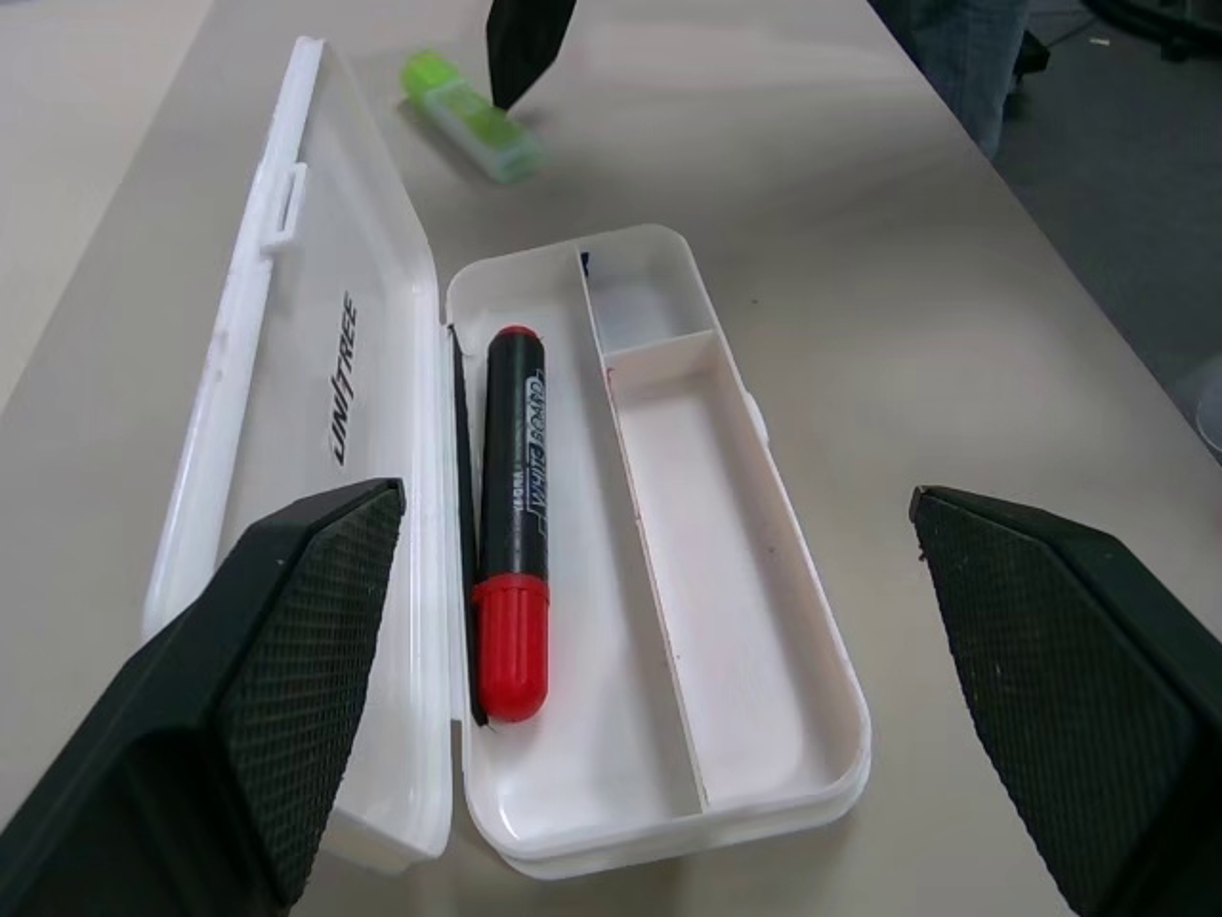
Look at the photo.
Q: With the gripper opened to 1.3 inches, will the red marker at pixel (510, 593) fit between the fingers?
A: Yes
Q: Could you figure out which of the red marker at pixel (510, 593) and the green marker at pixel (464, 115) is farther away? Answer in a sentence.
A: When the red marker at pixel (510, 593) and the green marker at pixel (464, 115) are compared by camera distance, the farther is the green marker.
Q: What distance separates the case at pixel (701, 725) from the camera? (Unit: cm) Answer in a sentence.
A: In this image, the depth of the case at pixel (701, 725) is roughly 14.7 centimetres.
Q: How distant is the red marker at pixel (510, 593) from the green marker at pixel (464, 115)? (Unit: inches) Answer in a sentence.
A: The distance separating the green marker at pixel (464, 115) and the red marker at pixel (510, 593) is roughly 8.2 inches.
